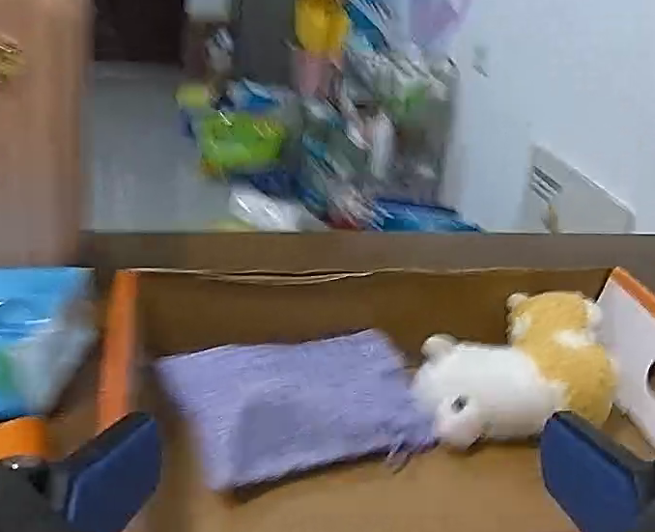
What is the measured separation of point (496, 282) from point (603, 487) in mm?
360

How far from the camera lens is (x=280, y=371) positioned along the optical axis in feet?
1.287

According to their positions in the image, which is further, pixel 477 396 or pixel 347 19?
pixel 347 19

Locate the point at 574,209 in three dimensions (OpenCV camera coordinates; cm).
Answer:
(52.1, -11.9, 146.2)

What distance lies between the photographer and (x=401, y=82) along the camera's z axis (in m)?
2.017

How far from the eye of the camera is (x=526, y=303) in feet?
1.486

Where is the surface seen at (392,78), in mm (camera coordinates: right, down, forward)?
(188, -544, 2046)

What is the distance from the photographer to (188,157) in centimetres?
310.9

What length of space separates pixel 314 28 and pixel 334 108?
0.386 meters

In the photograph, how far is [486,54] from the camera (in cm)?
189.4

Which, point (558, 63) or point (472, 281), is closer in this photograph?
point (472, 281)

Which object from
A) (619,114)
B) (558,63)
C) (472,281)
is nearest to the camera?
(472,281)

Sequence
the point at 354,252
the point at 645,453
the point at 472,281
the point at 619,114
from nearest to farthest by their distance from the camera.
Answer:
1. the point at 645,453
2. the point at 472,281
3. the point at 354,252
4. the point at 619,114

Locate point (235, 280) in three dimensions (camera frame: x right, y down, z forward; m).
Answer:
(-0.055, 0.009, 0.429)

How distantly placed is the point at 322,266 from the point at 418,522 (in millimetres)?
287

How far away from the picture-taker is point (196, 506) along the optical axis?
341mm

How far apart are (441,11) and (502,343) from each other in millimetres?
1939

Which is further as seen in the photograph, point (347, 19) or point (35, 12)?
point (347, 19)

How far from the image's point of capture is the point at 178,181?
9.359 feet

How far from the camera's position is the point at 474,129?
6.503 feet

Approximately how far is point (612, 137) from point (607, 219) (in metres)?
0.165

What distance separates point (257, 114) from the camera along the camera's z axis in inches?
113.09
